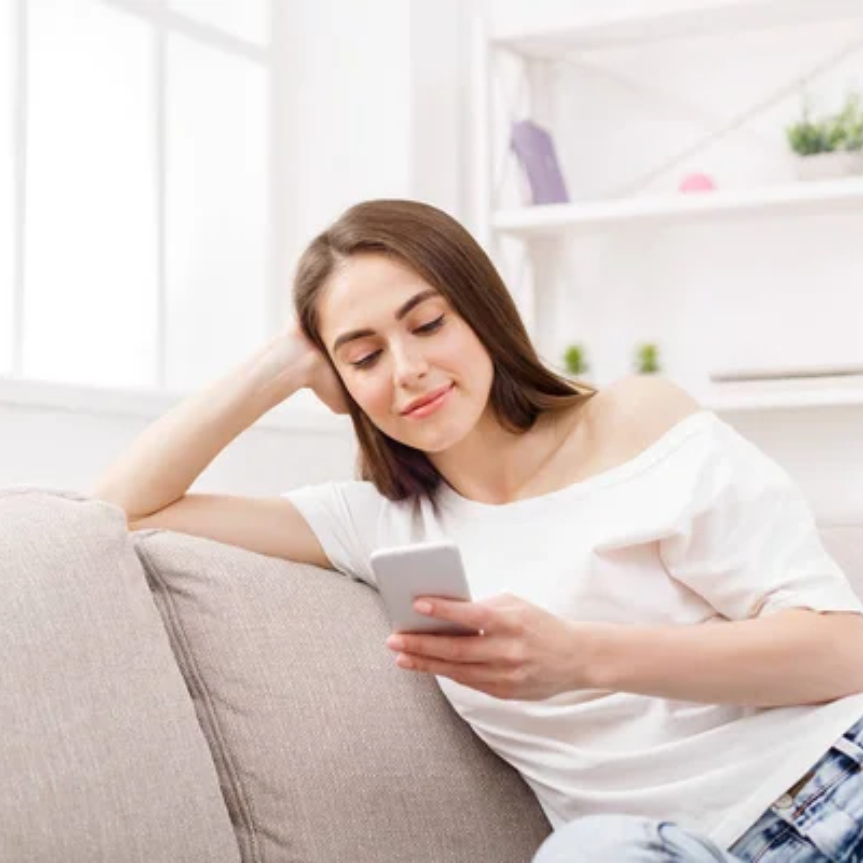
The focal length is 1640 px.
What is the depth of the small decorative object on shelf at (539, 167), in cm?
359.6
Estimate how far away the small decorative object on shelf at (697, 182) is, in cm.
348.0
